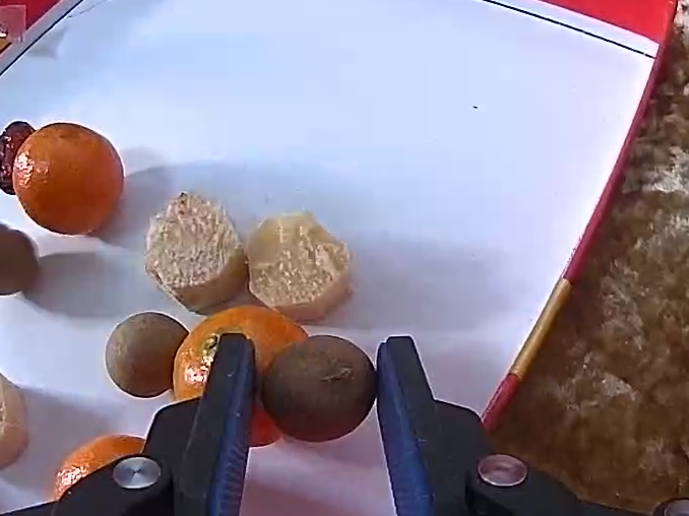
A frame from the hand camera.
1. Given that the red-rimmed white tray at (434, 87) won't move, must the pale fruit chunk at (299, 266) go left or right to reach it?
Right
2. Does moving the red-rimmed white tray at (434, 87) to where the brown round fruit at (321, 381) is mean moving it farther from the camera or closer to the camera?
Closer
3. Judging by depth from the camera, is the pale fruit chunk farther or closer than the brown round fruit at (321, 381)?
Farther
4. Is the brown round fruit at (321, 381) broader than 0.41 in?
Yes
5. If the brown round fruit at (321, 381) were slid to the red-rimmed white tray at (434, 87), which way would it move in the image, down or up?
Up
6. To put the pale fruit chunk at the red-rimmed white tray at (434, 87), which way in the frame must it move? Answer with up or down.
Up
